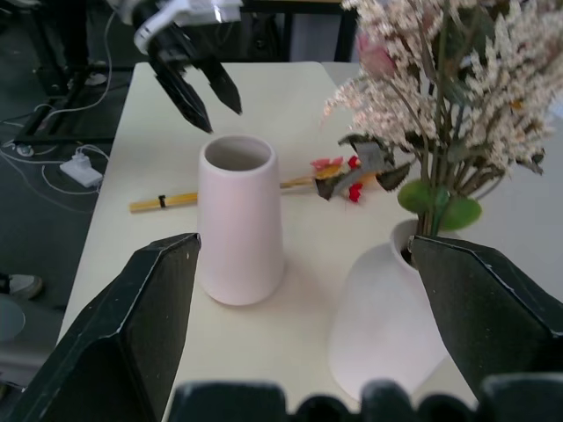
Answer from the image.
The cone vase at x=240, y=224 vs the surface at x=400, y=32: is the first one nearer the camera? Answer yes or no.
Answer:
No
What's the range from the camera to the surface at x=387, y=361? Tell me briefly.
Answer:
Estimated at 22 cm.
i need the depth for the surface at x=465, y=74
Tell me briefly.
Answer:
Roughly 14 cm.
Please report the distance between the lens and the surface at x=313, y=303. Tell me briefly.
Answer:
32 cm from the camera.
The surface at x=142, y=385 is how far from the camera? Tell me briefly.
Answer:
Depth: 6 cm.
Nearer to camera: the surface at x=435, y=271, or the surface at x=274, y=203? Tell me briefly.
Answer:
The surface at x=435, y=271, I think.
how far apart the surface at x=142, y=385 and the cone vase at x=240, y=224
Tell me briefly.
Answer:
About 19 cm apart.
